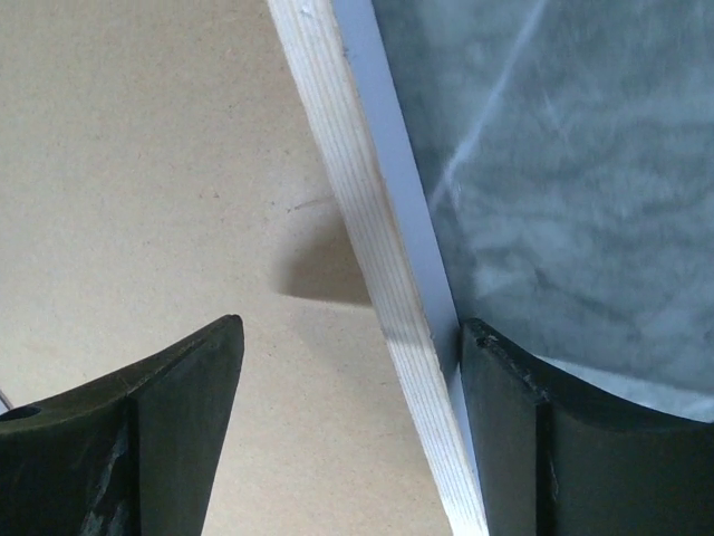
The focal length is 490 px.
Please identify which of pixel <529, 440> and pixel <459, 116> is nearest the camera. Answer: pixel <529, 440>
Tell me the distance between the camera and pixel <180, 331>. Report lengths in cm. A rough figure will do. Answer: 20
What depth does the camera see pixel <666, 170> at? Report lengths in cm. A rough figure will do. Answer: 11
For this image, determine the depth of pixel <582, 285>. Report lengths in cm. A rough figure will do. Answer: 13
Pixel <529, 413> or pixel <157, 57>: which one is nearer the camera? Answer: pixel <529, 413>
